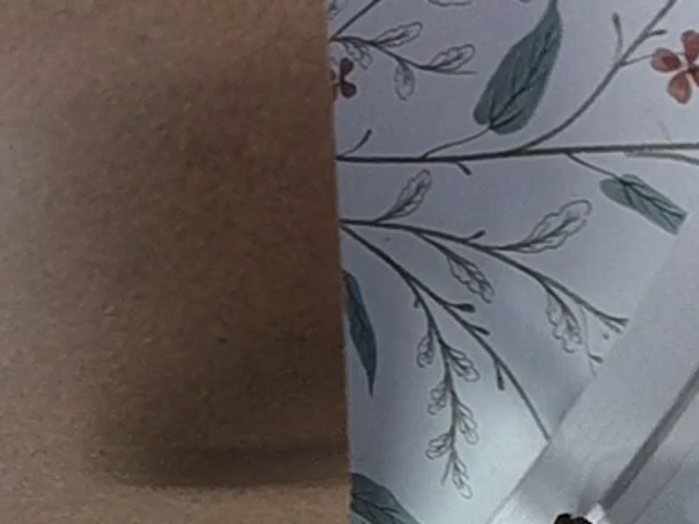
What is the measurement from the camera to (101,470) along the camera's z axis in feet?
0.33

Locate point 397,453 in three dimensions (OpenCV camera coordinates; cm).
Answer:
(1.2, 4.7, 14.8)

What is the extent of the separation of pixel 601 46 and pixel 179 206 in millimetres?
90

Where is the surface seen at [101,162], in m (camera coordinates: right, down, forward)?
(-0.035, -0.014, 0.081)

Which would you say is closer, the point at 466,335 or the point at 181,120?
the point at 181,120

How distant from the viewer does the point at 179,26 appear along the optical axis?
77mm

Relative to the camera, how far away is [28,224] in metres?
0.08

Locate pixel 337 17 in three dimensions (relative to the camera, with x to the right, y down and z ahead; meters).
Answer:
(-0.002, -0.065, 0.157)

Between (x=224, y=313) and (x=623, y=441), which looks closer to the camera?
(x=224, y=313)

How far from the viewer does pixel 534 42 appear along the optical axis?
125mm

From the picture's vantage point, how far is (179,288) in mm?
90

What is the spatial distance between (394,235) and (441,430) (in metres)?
0.05

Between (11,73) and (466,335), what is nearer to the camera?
(11,73)

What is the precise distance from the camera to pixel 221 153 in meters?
0.08

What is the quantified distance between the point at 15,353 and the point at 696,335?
0.397 ft

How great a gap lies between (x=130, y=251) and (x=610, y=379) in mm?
93

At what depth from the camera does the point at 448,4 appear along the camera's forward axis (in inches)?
5.39

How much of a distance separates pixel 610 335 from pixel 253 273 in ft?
0.24

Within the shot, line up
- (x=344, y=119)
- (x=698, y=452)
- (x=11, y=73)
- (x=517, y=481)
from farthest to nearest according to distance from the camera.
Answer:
(x=344, y=119) > (x=517, y=481) > (x=698, y=452) > (x=11, y=73)

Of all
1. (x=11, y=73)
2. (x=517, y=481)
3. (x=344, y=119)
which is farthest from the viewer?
(x=344, y=119)

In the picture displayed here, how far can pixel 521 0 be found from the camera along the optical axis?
0.13 m

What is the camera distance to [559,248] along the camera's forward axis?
123 mm
